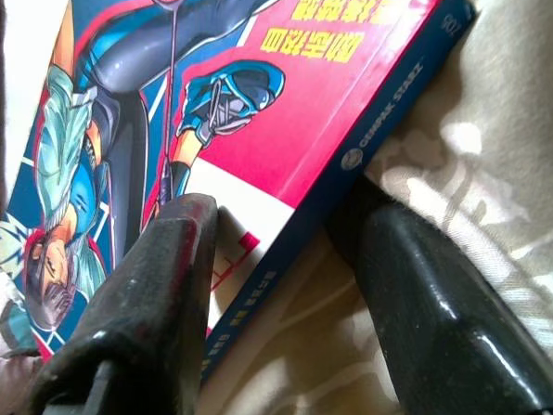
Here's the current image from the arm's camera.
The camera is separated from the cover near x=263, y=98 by 0.096 meters.
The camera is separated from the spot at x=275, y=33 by 0.095 meters.
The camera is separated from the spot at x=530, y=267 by 0.069 meters.
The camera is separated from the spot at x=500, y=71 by 0.066 meters.
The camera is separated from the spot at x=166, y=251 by 0.063 meters.
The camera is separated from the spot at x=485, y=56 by 0.068 meters.
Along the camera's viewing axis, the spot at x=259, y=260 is 0.088 meters out.
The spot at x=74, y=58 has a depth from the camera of 0.176 meters.
